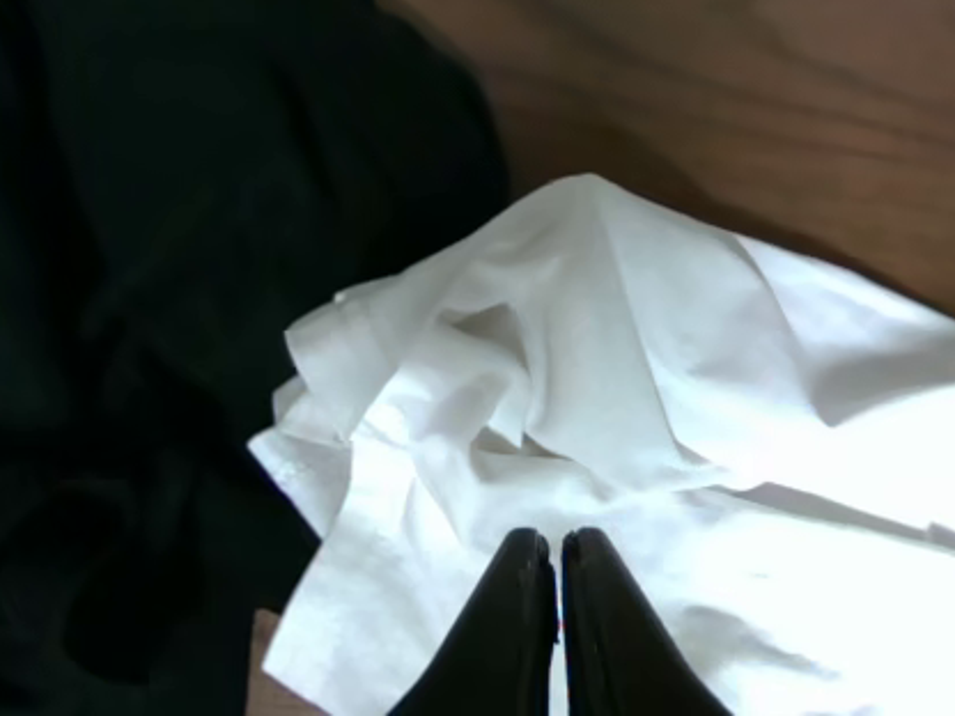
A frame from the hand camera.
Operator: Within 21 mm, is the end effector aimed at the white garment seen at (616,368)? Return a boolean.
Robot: False
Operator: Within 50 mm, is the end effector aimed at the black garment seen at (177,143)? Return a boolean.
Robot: False
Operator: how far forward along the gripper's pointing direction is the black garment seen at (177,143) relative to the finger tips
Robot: 18.3 cm
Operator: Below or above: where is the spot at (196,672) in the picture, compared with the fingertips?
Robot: Below
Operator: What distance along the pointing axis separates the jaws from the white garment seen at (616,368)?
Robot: 10.2 cm
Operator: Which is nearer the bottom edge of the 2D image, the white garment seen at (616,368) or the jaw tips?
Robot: The jaw tips
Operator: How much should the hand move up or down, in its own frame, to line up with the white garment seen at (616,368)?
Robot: 3.2 cm down
